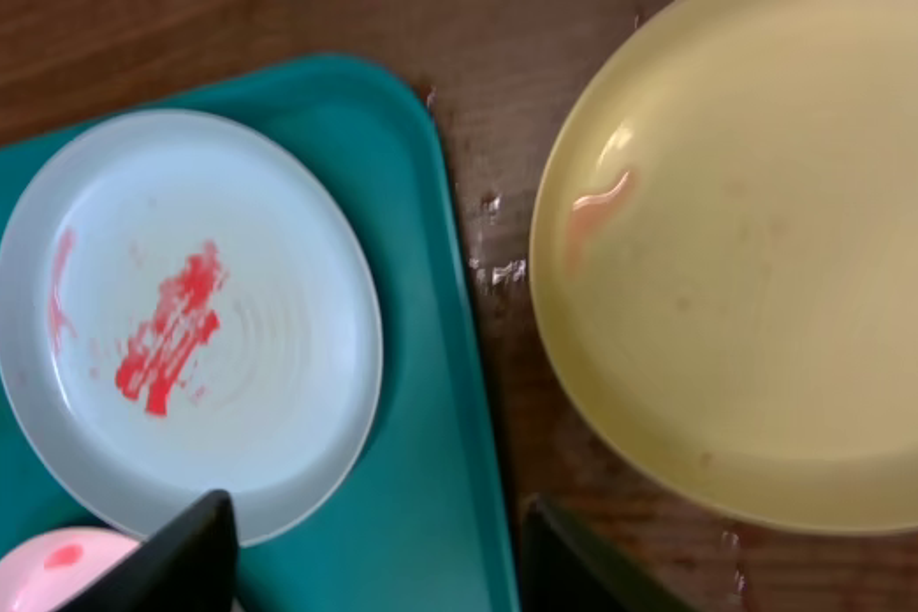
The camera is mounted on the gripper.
if the gripper shifts left, is it moving toward the yellow-green plate seen at [739, 229]? Return a boolean.
False
which way does the yellow-green plate seen at [739, 229] need to move to get to the white plate seen at [189, 322]? left or right?
Left
To land on the yellow-green plate seen at [739, 229], should the white plate seen at [189, 322] move up or down on screen?
Up
